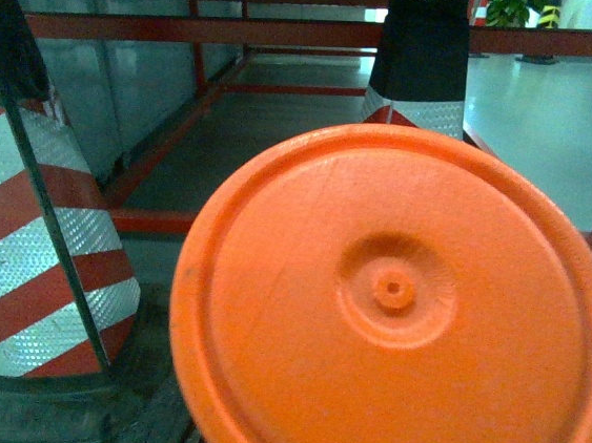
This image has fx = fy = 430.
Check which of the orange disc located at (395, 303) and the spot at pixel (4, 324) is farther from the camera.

spot at pixel (4, 324)

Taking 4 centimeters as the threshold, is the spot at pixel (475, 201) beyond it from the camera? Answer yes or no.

Yes.

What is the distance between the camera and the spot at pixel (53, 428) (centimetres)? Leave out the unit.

61.6

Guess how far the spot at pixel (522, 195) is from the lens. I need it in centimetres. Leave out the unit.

6.4

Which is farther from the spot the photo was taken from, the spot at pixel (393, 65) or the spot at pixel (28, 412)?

spot at pixel (28, 412)

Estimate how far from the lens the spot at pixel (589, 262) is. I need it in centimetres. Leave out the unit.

6.2

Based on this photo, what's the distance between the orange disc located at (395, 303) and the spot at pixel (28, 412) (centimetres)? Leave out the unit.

75.7

